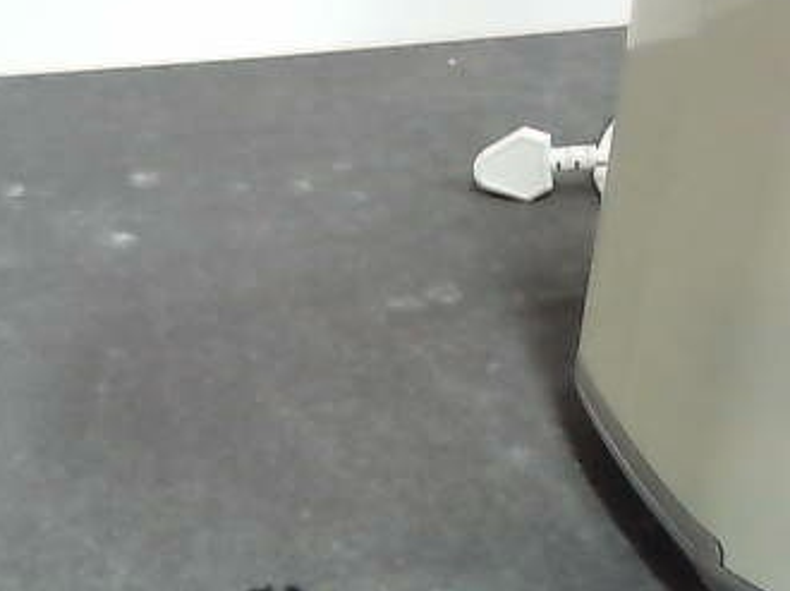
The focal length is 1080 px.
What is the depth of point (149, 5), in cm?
70.0
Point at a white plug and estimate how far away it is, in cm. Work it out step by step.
Pixel: (520, 163)
Edge pixels: (542, 131), (545, 196)
Span in pixels = √((545 - 542)² + (196 - 131)²) = 65 px
Real span ≈ 3.0 cm
Distance = focal length × real span / span in pixels = 1080 × 3.0 / 65 = 49.8 cm
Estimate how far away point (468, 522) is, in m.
0.323
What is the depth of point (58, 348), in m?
0.413
